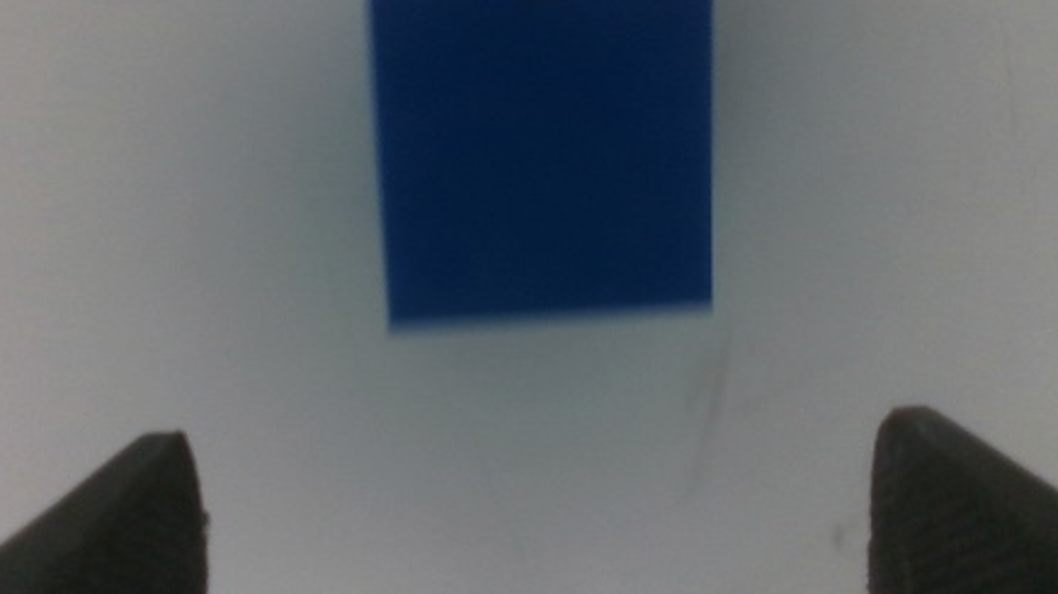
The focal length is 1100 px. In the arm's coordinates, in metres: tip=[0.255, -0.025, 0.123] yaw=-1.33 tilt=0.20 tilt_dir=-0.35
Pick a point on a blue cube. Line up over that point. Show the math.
Blue cube: pixel (539, 71)
Spot straight below the gripper: (474, 286)
Offset right in the picture ≈ 0.008 m
Offset up in the picture ≈ 0.044 m
Picture right, in the arm's axes = (cos(yaw), sin(yaw)) = (cos(-1.33), sin(-1.33)) = (0.238, -0.971)
Picture up, in the arm's axes = (-sin(yaw), cos(yaw)) = (0.971, 0.238)
Move = offset right × picture right + offset up × picture up = 0.008 × (0.238, -0.971) + 0.044 × (0.971, 0.238) = (0.045, 0.003) m
New position = tip + move = (0.255, -0.025) + (0.045, 0.003) = (0.300, -0.022) m
Length of the move = √(0.045² + 0.003²) = 0.045 m
Already lined up (within 0.02 m)? 0.045 ≥ 0.02, so no
